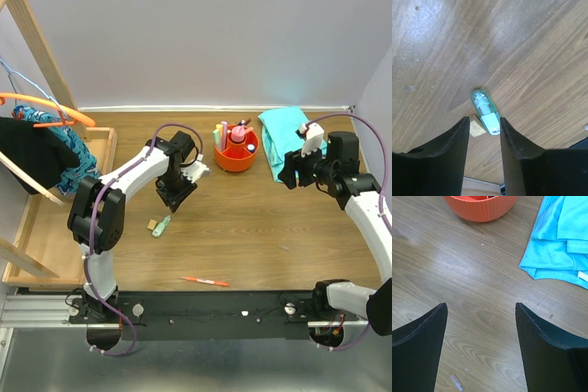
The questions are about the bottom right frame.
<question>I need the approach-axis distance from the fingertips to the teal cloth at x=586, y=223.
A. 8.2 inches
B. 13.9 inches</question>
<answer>A</answer>
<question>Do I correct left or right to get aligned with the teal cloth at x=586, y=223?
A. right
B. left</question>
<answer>A</answer>
